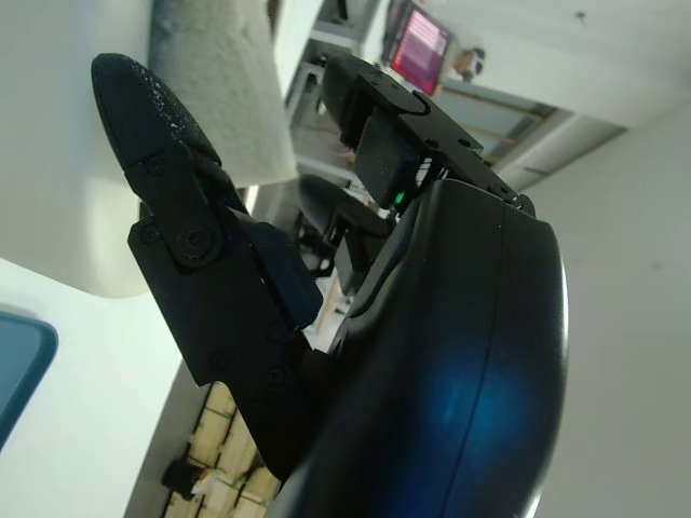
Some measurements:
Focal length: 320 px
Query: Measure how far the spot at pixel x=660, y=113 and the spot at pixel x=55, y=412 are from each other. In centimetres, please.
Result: About 455.4 centimetres
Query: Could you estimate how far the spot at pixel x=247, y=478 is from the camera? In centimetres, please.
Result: About 287.7 centimetres
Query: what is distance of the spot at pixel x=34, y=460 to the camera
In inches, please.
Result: About 12.2 inches
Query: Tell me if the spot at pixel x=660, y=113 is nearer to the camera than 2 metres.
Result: No
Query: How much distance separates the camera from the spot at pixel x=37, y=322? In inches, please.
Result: About 10.4 inches
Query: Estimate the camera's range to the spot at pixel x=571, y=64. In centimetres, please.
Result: About 277.3 centimetres
